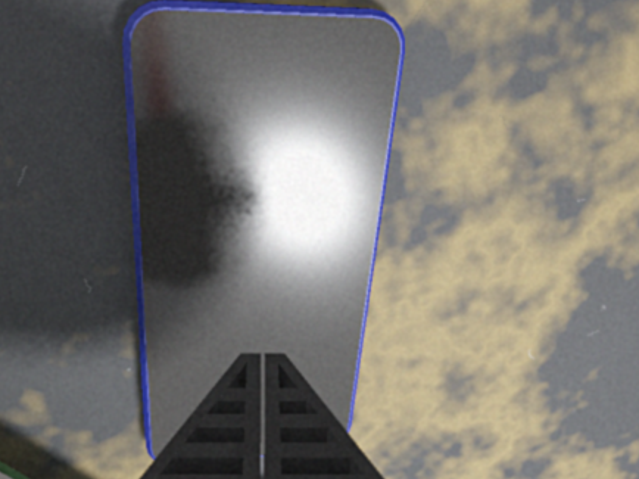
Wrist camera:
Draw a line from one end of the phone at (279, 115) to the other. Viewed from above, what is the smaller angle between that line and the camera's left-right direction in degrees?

85

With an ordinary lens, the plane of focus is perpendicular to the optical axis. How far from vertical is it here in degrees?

59

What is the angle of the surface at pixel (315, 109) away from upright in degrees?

90

